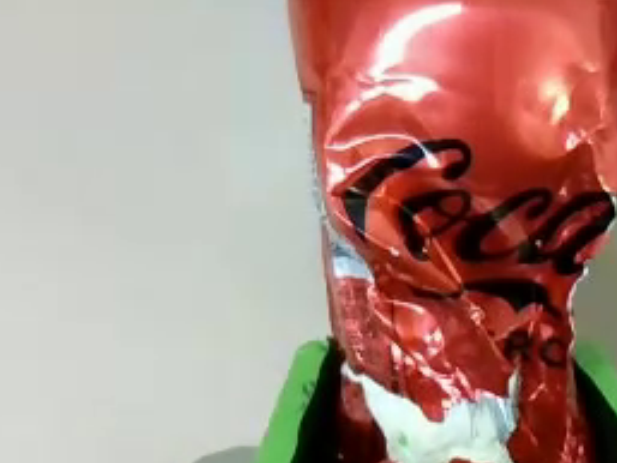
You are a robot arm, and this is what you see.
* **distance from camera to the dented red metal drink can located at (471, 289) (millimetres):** 116
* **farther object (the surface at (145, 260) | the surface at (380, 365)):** surface at (145, 260)
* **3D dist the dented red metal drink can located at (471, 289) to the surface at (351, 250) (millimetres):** 17
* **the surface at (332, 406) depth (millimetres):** 139
